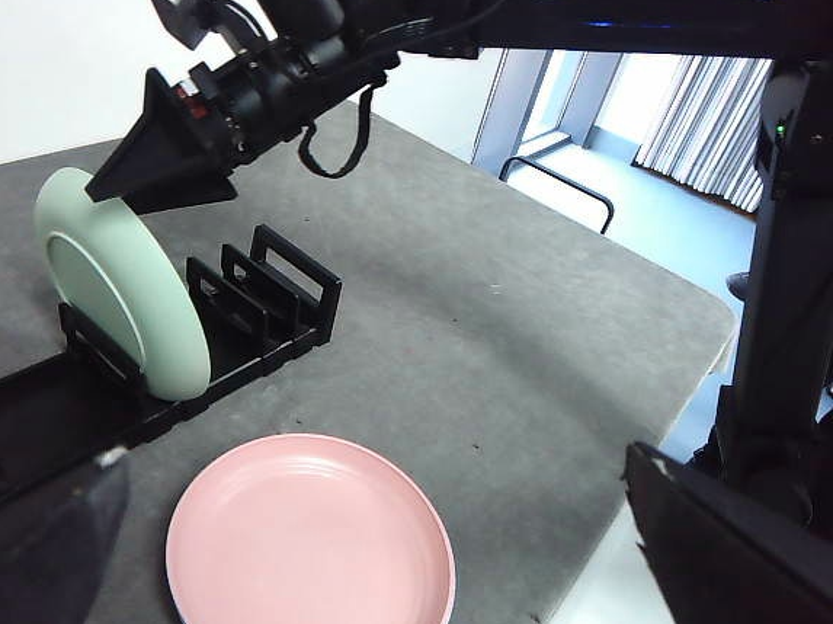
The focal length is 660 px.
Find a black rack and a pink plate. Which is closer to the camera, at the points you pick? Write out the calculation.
Black rack: at (268, 285), depth ≈ 64.7 cm
Pink plate: at (311, 547), depth ≈ 49.4 cm
Comparison: 49.4 < 64.7
Answer: pink plate
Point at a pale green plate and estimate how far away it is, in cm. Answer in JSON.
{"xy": [122, 285], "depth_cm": 43.8}
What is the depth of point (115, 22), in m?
0.837
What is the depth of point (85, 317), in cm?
53.1
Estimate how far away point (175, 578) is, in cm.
43.6
